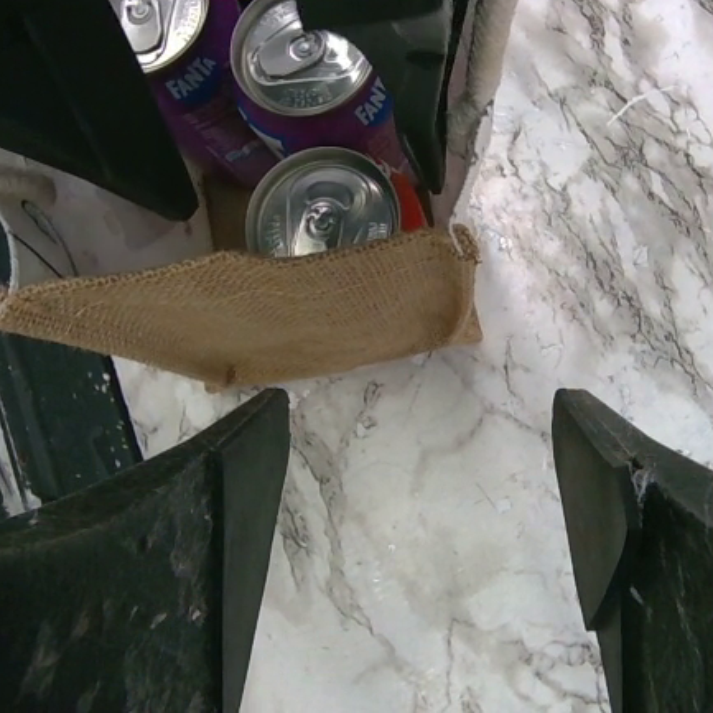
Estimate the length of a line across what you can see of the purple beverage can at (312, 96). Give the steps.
True size ≈ 6.9 cm
Opposite edges: (238, 23), (376, 160)
Apparent size = sqrt((376 - 238)^2 + (160 - 23)^2) = 194 px
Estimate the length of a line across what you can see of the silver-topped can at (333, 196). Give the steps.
True size ≈ 5.1 cm
Opposite edges: (248, 214), (391, 185)
Apparent size = sqrt((391 - 248)^2 + (214 - 185)^2) = 146 px
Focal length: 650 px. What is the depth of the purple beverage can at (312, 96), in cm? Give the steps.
Distance = focal length * true size / apparent size = 650 * 6.9 / 194 = 23.1 cm
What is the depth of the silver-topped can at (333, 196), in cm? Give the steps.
Distance = focal length * true size / apparent size = 650 * 5.1 / 146 = 22.7 cm
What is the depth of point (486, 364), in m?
0.32
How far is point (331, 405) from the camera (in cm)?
32.7
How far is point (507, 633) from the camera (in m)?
0.30
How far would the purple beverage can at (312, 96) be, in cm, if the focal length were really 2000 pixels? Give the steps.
Distance = focal length * true size / apparent size = 2000 * 6.9 / 194 = 71.1 cm
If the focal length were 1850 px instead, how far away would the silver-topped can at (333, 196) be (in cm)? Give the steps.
Distance = focal length * true size / apparent size = 1850 * 5.1 / 146 = 64.6 cm
